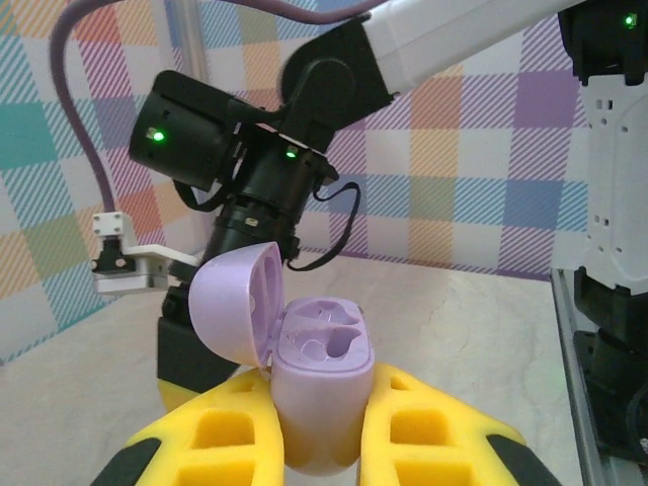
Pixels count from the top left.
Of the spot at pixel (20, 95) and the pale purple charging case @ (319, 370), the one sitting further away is the spot at pixel (20, 95).
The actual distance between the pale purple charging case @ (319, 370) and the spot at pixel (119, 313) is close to 0.696 m.
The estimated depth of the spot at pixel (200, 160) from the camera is 0.261 m.
